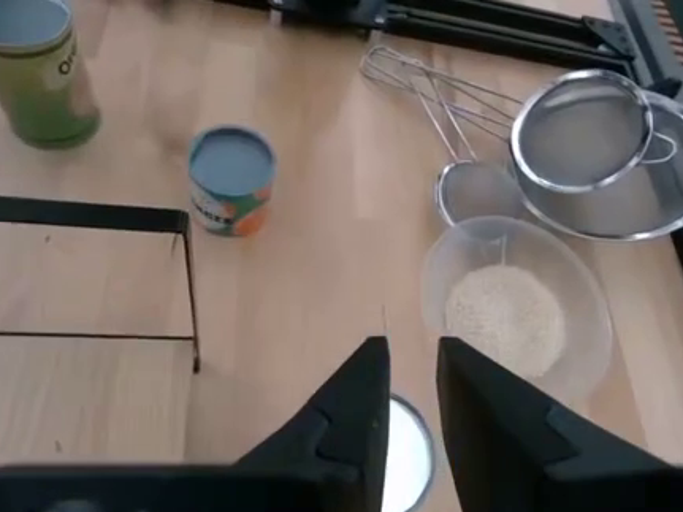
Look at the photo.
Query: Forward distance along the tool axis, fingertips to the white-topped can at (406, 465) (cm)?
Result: 12cm
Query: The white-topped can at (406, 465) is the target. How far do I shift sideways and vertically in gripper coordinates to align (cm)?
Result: 1cm to the right, 12cm down
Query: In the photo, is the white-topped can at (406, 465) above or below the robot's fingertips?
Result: below
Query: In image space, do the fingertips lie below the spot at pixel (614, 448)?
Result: no
